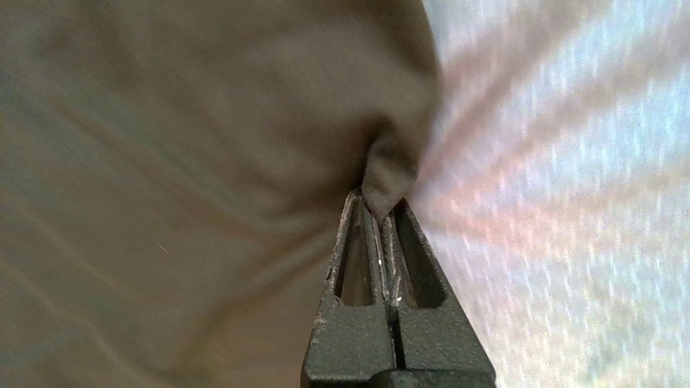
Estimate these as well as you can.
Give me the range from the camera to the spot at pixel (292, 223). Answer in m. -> 0.142 meters.
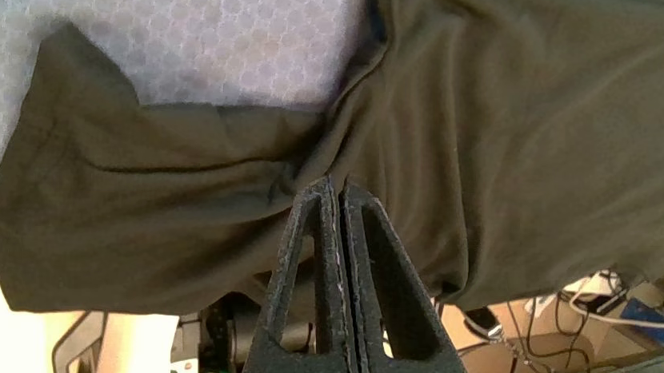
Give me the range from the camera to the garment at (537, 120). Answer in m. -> 0.277 meters.
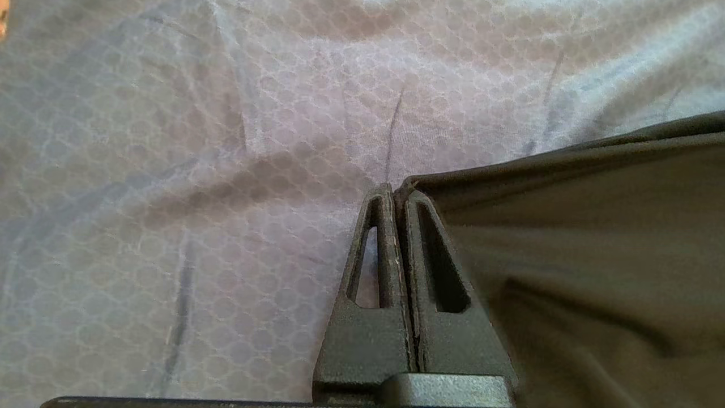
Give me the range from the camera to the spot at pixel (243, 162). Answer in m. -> 0.141 meters.
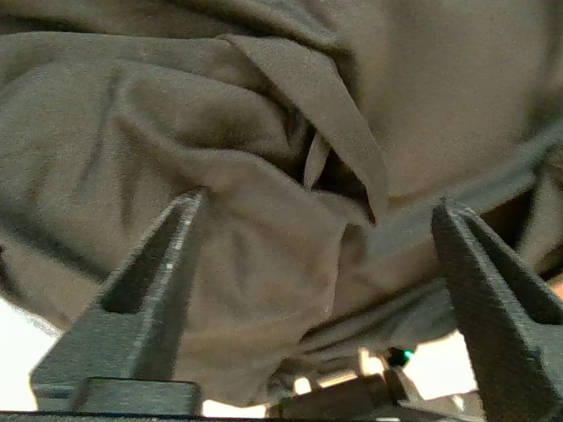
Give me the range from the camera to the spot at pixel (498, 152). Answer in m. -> 0.161 meters.
